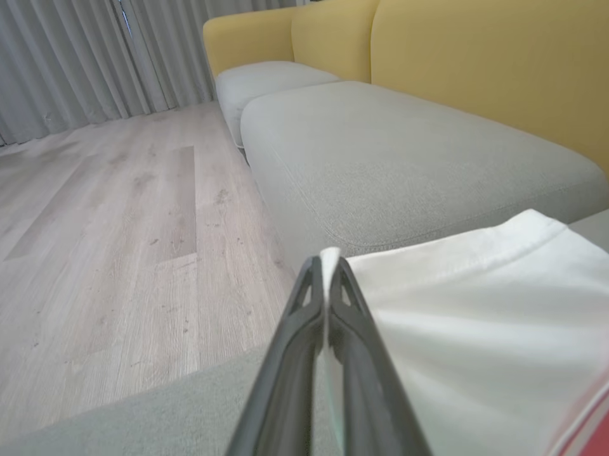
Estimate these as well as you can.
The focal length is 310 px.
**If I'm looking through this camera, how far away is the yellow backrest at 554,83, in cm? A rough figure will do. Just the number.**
63

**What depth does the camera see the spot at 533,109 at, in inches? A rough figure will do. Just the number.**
27

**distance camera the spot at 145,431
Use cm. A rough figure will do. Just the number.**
23

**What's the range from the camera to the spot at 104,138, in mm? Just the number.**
2506

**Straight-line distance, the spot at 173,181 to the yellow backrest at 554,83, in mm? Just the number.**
1523

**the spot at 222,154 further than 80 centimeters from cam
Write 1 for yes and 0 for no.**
1

